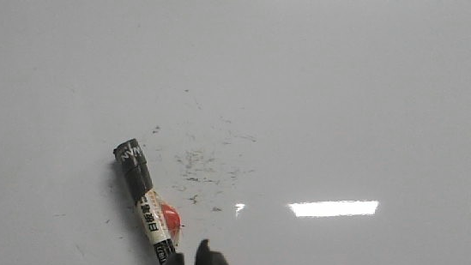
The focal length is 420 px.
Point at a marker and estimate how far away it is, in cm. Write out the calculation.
Location: (129, 153)
Endpoints: (135, 206), (159, 197)
Apparent size = sqrt((159 - 135)**2 + (206 - 197)**2) = 26 px
Actual size ~ 1.9 cm
Distance from the camera = focal length * actual size / apparent size = 420 * 1.9 / 26 = 30.7 cm
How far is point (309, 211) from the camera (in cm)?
33.3
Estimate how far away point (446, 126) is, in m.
0.339
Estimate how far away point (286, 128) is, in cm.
34.2
